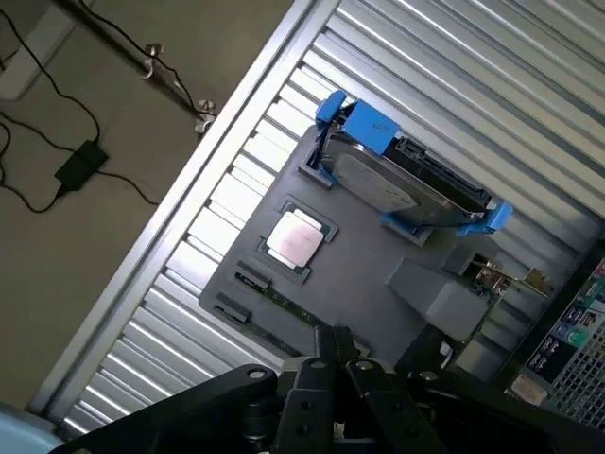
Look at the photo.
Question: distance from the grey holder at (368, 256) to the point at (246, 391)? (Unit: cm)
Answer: Approx. 26.9 cm.

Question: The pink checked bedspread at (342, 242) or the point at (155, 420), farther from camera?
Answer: Can't see any pink checked bedspread.

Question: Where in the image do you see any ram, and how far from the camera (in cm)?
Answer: (271, 299), 33.8 cm

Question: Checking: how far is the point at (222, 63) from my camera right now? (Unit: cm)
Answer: Approx. 119.6 cm.

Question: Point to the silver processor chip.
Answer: (297, 238)

